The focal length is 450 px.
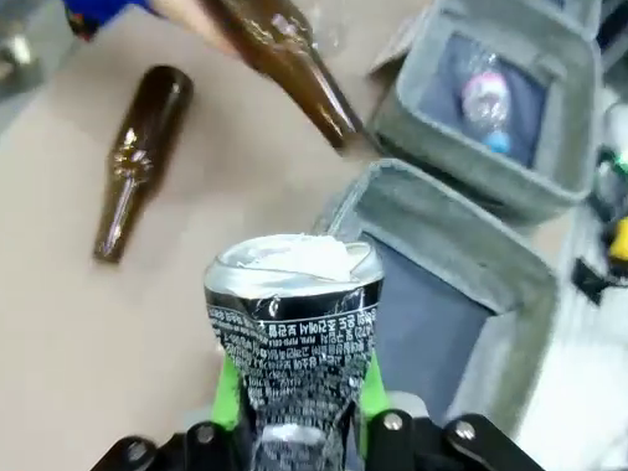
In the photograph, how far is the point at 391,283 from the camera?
42.8 centimetres

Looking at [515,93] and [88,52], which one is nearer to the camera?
[88,52]

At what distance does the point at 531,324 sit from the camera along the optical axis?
0.412 metres

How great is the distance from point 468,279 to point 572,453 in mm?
376

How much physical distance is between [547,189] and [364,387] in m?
0.351

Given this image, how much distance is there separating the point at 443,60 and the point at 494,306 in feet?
1.059

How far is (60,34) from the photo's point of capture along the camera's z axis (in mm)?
1435

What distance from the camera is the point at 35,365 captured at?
32.8cm

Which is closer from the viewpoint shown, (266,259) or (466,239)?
(266,259)

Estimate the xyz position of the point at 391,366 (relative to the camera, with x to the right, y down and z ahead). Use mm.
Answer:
(73, 121, 403)

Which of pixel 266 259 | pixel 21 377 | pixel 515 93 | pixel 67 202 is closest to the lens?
pixel 266 259

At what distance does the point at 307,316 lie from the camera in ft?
0.375

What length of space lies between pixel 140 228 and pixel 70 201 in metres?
0.078

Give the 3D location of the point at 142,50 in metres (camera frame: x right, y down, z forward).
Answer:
(-0.193, -0.216, 0.462)

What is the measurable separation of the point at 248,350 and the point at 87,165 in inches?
14.38

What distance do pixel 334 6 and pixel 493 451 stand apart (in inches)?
22.68

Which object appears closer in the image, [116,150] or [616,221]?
[116,150]

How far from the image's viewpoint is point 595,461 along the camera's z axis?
548 mm

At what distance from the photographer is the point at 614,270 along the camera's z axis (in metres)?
0.684

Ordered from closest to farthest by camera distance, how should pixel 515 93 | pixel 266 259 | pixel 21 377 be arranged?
pixel 266 259 → pixel 21 377 → pixel 515 93

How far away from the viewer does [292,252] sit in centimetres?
12.7

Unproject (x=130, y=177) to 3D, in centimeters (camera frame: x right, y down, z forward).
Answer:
(-15.7, -5.1, 36.6)

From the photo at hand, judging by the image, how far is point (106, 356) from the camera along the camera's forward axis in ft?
1.143
